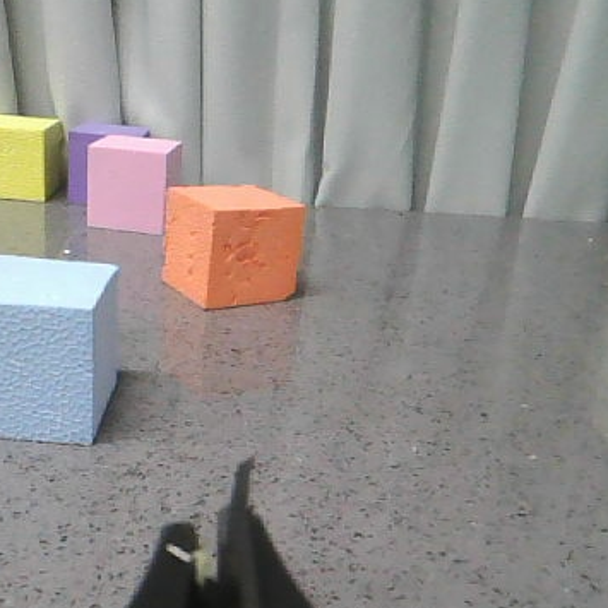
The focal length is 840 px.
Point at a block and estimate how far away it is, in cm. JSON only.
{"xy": [29, 360], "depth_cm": 32.9}
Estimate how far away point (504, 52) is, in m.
0.711
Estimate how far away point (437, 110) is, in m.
0.746
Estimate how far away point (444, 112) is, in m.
0.737
